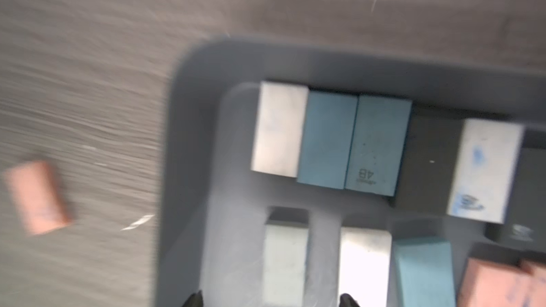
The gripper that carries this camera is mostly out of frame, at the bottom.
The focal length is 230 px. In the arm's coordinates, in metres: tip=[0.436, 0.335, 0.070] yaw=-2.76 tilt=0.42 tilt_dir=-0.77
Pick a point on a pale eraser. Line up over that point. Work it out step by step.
Pale eraser: pixel (284, 264)
Spot straight below the gripper: (289, 262)
Gap right in the image: about -0.003 m
Gap up in the image: about -0.002 m
Image right, in the arm's axes = (cos(yaw), sin(yaw)) = (cos(-2.76), sin(-2.76)) = (-0.928, -0.372)
Image up, in the arm's axes = (-sin(yaw), cos(yaw)) = (0.372, -0.928)
Move = gap right * image right + gap up * image up = -0.003 * (-0.928, -0.372) + (-0.002) * (0.372, -0.928) = (0.002, 0.003) m
New position = tip + move = (0.436, 0.335) + (0.002, 0.003) = (0.438, 0.338) m
Length of the move = sqrt(0.002^2 + 0.003^2) = 0.004 m
Lined up before moving (within 0.02 m)? 0.004 < 0.02, so yes
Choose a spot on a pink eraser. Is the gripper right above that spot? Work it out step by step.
Pink eraser: pixel (38, 197)
Spot straight below the gripper: (289, 262)
Gap right in the image: about -0.172 m
Gap up in the image: about 0.029 m
Image right, in the arm's axes = (cos(yaw), sin(yaw)) = (cos(-2.76), sin(-2.76)) = (-0.928, -0.372)
Image up, in the arm's axes = (-sin(yaw), cos(yaw)) = (0.372, -0.928)
Move = gap right * image right + gap up * image up = -0.172 * (-0.928, -0.372) + 0.029 * (0.372, -0.928) = (0.170, 0.037) m
New position = tip + move = (0.436, 0.335) + (0.170, 0.037) = (0.606, 0.372) m
Length of the move = sqrt(0.170^2 + 0.037^2) = 0.174 m
Lined up (within 0.02 m)? 0.174 >= 0.02, so no
